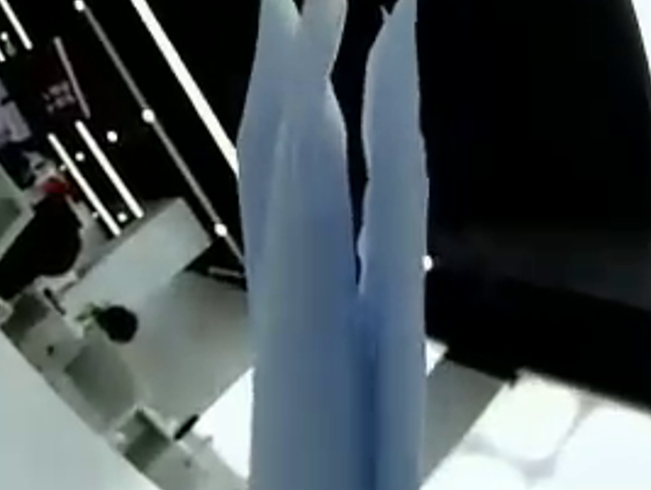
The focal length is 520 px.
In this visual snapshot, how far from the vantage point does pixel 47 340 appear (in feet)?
8.106

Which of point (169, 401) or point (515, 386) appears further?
point (169, 401)

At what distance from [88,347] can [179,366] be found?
3466 millimetres

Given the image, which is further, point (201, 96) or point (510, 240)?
point (201, 96)

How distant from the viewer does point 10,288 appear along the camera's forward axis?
1918 mm

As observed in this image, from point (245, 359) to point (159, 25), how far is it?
130.09 inches

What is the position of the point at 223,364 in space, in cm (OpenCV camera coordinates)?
(-108.3, 123.2, 523.1)

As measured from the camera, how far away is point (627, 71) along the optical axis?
6.243ft

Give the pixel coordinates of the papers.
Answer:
(335, 432)

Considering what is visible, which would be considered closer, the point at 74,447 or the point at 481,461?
the point at 74,447

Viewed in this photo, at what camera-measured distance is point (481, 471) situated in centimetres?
283.5

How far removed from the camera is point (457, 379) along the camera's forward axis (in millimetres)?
3579

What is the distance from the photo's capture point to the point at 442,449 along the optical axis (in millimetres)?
3118

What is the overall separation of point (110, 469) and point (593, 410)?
3.021m

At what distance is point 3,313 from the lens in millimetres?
1881

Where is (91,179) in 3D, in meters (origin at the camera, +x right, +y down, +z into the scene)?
(-3.355, -1.053, 6.875)

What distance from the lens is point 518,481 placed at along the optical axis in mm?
2656

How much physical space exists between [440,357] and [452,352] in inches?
4.10
